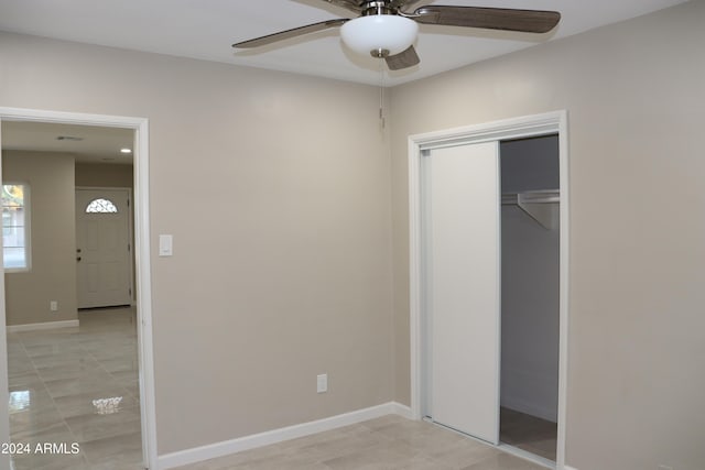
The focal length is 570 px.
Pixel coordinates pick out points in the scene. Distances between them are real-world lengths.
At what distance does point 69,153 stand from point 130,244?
218cm

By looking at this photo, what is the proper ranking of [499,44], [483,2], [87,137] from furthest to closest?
[87,137]
[499,44]
[483,2]

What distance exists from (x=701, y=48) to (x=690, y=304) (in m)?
1.19

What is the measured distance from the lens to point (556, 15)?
1.83 m

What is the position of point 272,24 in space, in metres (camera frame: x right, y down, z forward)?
(-0.41, -1.08, 2.90)

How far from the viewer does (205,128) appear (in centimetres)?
357

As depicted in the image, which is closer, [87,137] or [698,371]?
[698,371]

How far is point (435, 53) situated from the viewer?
11.3 feet

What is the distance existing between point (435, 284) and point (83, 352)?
4586 mm

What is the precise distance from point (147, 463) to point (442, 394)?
6.65ft

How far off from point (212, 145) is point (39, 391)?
125 inches

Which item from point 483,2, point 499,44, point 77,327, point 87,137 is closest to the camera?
point 483,2

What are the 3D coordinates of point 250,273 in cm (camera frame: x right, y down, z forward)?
(-67, 26, 375)

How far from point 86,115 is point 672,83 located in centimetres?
305

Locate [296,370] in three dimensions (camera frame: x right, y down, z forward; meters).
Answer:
(-0.39, 0.94, 3.95)

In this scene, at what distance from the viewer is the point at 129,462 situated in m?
3.54

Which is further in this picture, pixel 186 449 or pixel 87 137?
pixel 87 137

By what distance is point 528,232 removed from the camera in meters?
4.46

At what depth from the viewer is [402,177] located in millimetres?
4309

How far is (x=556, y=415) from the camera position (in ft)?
13.9

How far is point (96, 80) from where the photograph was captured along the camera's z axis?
3.20m

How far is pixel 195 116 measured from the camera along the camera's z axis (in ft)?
11.6

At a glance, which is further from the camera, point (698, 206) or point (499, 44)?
point (499, 44)
